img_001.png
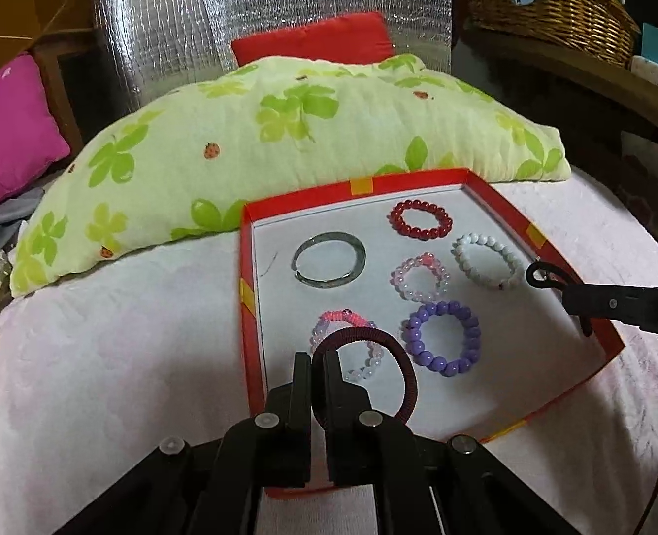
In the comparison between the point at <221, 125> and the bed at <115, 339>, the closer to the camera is the bed at <115, 339>.
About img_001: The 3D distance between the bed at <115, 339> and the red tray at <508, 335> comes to 33cm.
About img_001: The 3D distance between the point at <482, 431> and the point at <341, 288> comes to 15cm.
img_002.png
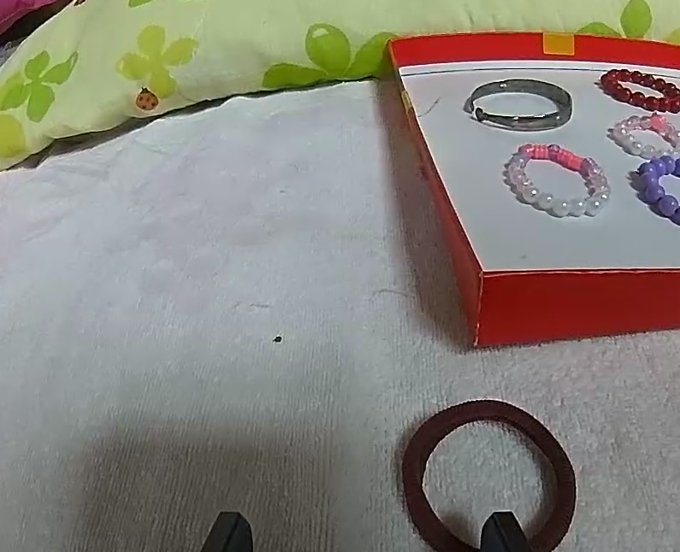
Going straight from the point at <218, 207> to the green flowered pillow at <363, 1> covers 20cm.
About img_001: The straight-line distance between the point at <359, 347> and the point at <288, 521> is 12cm.
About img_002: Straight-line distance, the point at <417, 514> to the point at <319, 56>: 32cm.
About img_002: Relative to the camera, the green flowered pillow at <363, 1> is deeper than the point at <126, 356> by 15cm.
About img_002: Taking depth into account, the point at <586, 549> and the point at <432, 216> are 16cm apart.
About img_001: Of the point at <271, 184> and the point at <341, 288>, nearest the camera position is the point at <341, 288>.
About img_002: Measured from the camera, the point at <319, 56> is 36cm away.
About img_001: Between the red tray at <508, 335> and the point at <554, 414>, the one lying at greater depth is the red tray at <508, 335>.
